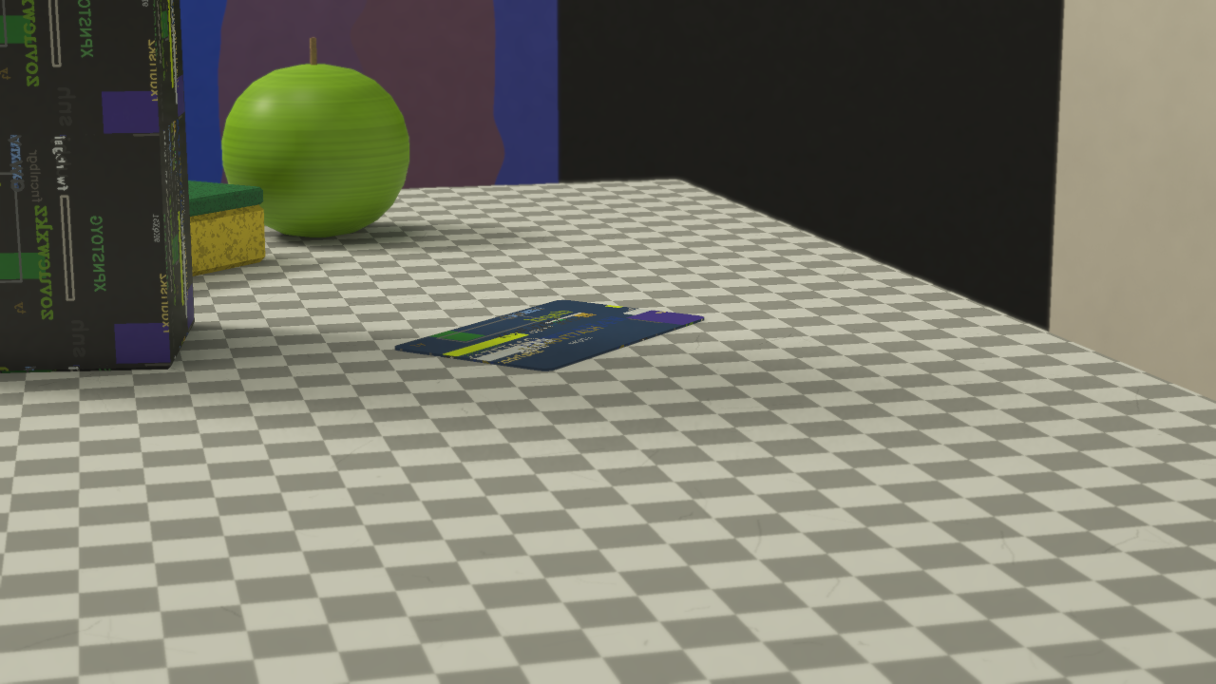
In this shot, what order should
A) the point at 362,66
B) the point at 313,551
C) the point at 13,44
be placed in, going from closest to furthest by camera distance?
the point at 313,551, the point at 13,44, the point at 362,66

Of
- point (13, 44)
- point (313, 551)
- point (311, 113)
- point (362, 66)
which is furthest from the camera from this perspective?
point (362, 66)

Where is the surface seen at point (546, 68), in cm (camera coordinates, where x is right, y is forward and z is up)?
(-3.8, 120.1, 16.8)

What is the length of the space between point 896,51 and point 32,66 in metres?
3.56

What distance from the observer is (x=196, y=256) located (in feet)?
2.18

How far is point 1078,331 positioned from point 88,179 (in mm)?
595

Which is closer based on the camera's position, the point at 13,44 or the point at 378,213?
the point at 13,44

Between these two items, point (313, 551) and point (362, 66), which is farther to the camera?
point (362, 66)

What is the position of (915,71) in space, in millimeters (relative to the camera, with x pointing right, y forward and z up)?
(621, 3939, 546)

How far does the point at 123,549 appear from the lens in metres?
0.37

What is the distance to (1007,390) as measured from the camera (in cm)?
49.8

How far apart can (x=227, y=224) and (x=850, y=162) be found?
344.6 cm

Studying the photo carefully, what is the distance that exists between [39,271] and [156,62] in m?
0.06

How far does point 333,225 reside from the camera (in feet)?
2.40

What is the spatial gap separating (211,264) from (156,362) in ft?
0.50

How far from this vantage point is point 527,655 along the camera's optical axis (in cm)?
31.7

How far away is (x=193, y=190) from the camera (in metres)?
0.68

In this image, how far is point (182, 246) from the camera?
558 millimetres

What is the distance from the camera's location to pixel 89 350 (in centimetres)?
52.0

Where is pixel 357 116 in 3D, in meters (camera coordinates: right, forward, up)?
(-0.092, 0.720, 0.083)

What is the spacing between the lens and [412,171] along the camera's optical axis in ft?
3.91

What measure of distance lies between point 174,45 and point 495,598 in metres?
0.26

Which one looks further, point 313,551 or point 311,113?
point 311,113
